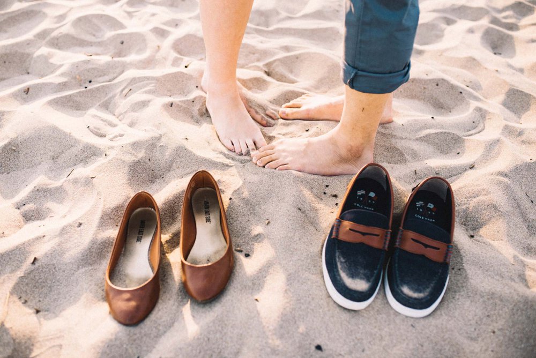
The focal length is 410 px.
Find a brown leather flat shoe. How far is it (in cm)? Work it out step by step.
Location: (135, 262)
Edge pixels: (126, 324), (143, 191)
Size in pixels = sqrt((143 - 126)^2 + (324 - 191)^2) = 134 px
Physical size ≈ 23.0 cm
Depth = focal length * physical size / size in pixels = 410 * 23.0 / 134 = 70.4 cm
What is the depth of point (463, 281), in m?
0.680
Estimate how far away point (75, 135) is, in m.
0.910
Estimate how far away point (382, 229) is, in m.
0.699
